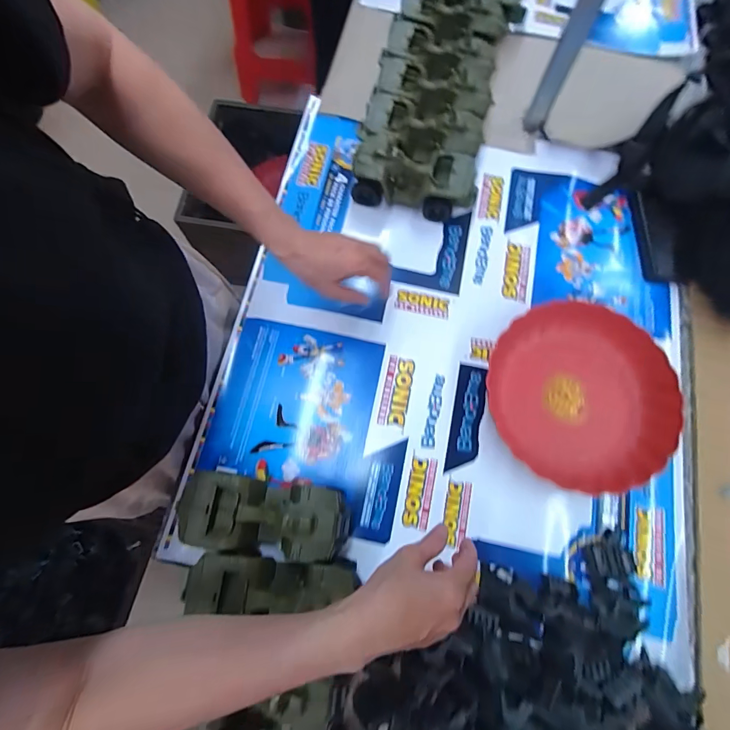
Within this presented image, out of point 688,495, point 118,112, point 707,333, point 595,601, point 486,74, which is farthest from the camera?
point 486,74

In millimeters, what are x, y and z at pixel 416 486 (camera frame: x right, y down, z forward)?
(66, 155, 508)

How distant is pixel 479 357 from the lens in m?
0.56

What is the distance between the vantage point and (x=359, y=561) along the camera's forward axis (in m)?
0.47

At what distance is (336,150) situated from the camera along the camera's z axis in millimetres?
658

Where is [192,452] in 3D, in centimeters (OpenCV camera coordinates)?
(-22.0, 11.1, 50.8)

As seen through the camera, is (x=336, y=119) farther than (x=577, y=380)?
Yes

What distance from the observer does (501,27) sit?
682 millimetres

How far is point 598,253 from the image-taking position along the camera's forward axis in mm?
612

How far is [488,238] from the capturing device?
24.18 inches

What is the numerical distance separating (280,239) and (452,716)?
50.5cm

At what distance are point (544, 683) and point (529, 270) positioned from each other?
516 mm

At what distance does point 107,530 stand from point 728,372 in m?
1.20

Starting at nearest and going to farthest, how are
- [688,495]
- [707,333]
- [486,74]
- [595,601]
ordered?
[595,601] → [688,495] → [707,333] → [486,74]

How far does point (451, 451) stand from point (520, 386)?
12.7 cm

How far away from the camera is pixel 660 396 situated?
51.3 cm

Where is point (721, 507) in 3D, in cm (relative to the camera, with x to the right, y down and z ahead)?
(45.9, 18.4, 51.3)

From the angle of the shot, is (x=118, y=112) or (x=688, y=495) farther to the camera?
(x=688, y=495)

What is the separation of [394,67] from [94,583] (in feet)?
3.73

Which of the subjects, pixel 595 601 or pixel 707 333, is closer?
pixel 595 601

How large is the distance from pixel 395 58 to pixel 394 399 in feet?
1.78

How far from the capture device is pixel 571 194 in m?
0.64

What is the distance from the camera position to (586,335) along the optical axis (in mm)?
544
